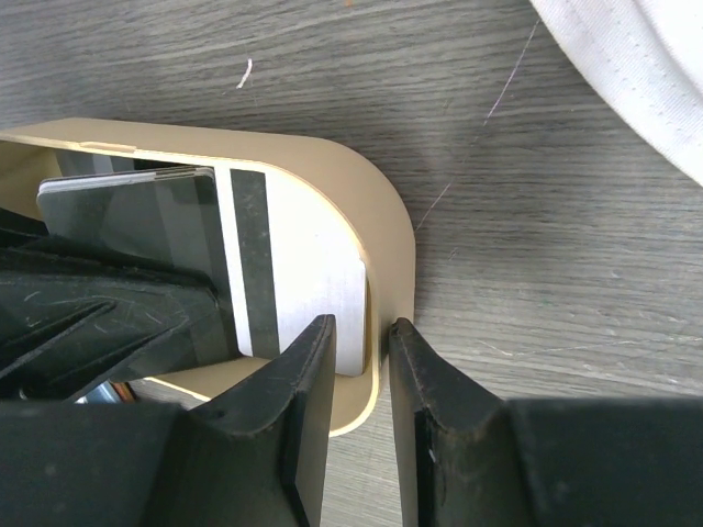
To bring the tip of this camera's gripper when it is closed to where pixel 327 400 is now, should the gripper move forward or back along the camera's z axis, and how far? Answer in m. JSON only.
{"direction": "back", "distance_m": 0.029}

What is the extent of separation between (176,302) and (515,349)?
0.125 m

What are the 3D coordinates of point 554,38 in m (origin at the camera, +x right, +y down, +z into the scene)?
(0.054, -0.060, 0.124)

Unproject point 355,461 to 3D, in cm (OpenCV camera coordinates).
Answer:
(0.2, 9.9, 23.6)

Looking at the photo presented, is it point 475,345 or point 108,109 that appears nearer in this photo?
point 475,345

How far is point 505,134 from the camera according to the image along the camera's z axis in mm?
139

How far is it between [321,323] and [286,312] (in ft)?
0.147

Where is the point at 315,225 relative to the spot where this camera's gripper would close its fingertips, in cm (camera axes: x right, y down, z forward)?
(-1.4, -3.2, 0.6)

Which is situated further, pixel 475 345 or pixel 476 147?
pixel 475 345

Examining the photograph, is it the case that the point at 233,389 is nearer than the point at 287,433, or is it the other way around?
the point at 287,433

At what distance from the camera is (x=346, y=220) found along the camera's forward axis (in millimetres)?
124

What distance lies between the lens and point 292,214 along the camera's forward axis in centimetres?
15.6

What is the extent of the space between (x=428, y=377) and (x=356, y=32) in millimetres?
108

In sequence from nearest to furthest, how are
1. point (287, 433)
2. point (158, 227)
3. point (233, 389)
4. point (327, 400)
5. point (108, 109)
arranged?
point (287, 433)
point (233, 389)
point (327, 400)
point (158, 227)
point (108, 109)

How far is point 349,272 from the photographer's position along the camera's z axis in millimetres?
158

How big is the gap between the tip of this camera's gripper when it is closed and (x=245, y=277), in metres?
0.052

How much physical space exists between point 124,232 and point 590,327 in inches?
6.36

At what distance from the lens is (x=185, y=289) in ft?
0.574

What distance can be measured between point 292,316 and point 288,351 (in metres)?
0.067

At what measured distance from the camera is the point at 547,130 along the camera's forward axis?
13.4 centimetres

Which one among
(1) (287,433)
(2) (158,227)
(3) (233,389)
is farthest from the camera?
(2) (158,227)

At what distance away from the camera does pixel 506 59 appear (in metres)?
0.131

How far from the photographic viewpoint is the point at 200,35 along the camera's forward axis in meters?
0.170

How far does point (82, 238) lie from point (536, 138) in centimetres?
15.3

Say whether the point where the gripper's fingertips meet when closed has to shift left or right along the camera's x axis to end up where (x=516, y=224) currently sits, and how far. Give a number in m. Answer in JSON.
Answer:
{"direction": "right", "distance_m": 0.050}

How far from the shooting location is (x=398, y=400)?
11.1 centimetres

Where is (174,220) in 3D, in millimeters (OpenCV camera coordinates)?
(-62, -15, 168)
